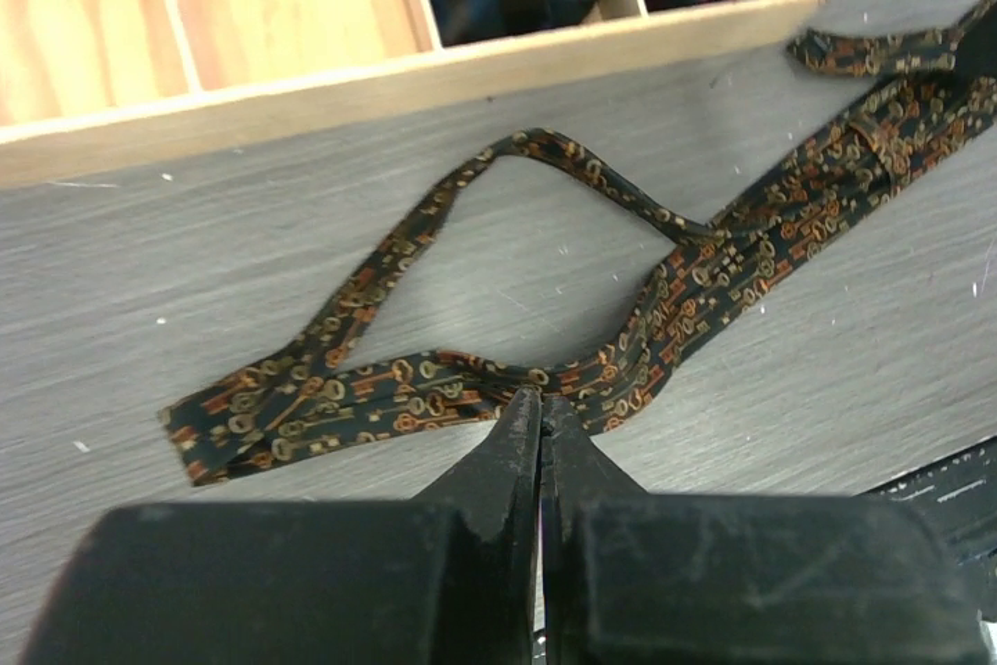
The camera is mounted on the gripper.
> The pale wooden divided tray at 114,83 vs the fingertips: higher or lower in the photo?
higher
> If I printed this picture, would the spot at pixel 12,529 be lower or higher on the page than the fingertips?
lower
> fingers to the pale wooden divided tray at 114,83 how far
292 millimeters
